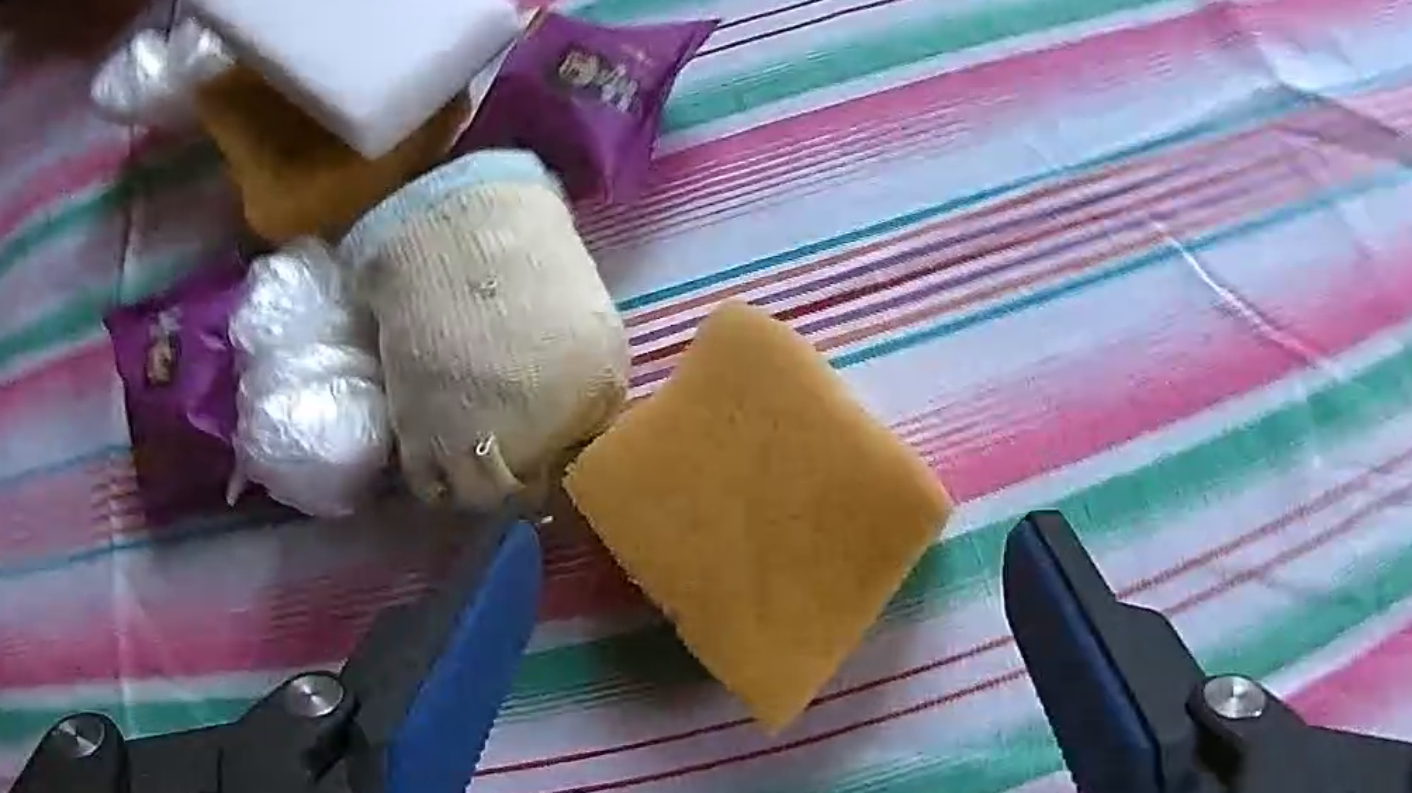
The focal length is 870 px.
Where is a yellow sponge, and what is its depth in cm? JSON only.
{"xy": [762, 505], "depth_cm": 15.5}
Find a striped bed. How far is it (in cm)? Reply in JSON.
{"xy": [1212, 13], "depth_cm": 23.0}
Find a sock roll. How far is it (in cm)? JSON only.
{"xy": [495, 336], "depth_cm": 16.8}
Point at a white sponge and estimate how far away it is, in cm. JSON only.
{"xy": [355, 27], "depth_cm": 20.2}
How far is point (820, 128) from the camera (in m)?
0.228
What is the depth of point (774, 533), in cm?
15.3
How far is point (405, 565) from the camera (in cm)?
19.0
